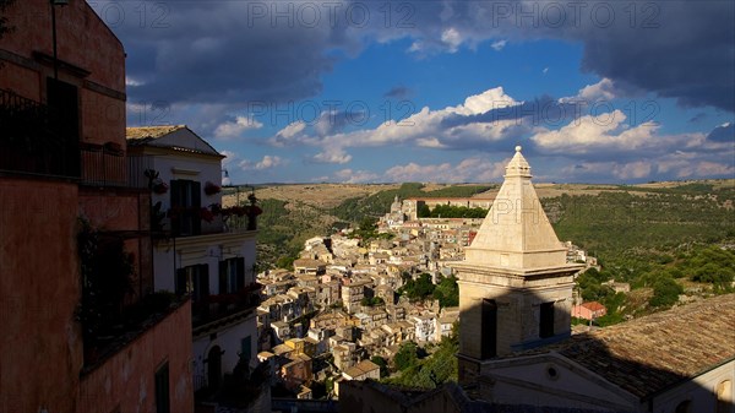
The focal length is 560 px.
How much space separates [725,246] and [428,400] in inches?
2610

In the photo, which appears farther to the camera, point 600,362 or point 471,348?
point 471,348

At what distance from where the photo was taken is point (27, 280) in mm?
4363

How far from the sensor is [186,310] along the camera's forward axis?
9.19 metres

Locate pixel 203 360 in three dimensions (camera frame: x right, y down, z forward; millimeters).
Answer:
(-3885, 3667, 13359)

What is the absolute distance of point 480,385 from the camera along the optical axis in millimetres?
11375

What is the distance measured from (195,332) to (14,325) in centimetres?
905

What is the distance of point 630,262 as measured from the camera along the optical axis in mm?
79188

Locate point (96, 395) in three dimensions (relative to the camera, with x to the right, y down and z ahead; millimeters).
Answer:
(-2628, 1827, 5445)

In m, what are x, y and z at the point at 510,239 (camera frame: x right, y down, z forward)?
(3.14, 0.73, 12.36)

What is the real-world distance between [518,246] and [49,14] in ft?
31.6

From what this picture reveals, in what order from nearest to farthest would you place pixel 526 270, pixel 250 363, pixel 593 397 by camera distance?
pixel 593 397 → pixel 526 270 → pixel 250 363

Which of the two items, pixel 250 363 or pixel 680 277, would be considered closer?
pixel 250 363

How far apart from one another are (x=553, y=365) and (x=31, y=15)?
32.9ft

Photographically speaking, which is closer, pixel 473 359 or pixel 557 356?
pixel 557 356

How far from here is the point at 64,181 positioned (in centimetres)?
502

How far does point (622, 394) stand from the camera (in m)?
9.23

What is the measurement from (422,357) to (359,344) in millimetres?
7844

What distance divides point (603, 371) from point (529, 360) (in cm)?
127

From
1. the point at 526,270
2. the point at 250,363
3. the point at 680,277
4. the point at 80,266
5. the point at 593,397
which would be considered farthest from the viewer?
the point at 680,277

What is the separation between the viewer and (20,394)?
4207mm

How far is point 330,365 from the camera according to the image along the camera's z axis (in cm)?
6344

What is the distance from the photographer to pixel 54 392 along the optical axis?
471 centimetres
